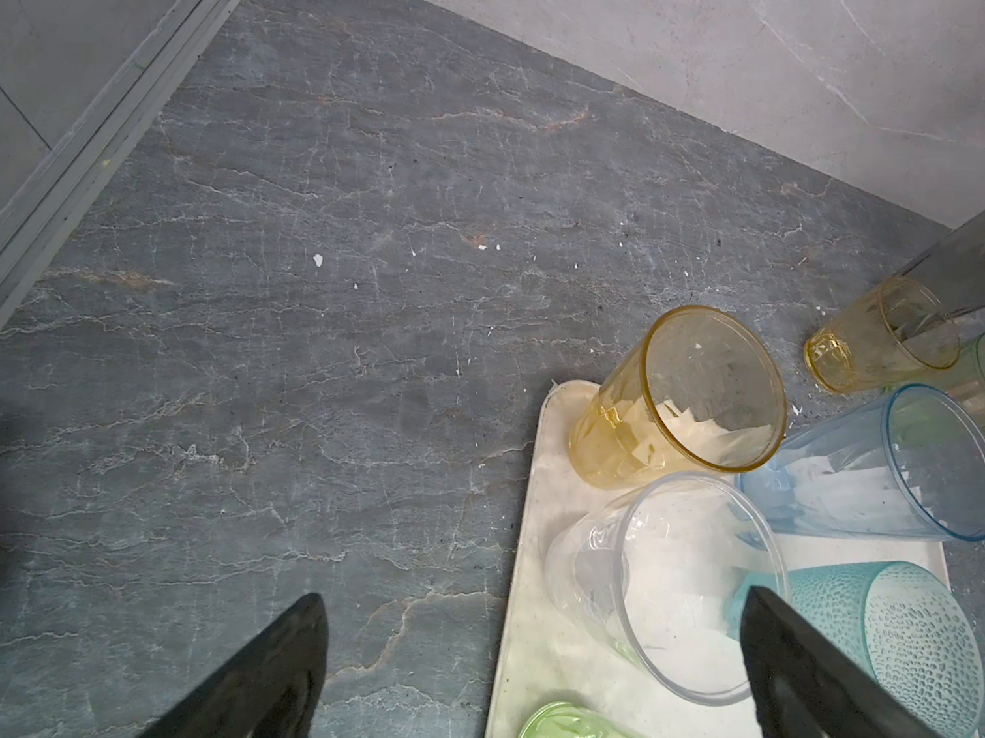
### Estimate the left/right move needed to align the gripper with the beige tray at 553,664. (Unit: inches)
It comes to 0.4 in right.

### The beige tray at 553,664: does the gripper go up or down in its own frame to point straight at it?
Go down.

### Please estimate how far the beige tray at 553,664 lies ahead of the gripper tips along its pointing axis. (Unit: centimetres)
11.0 cm more.

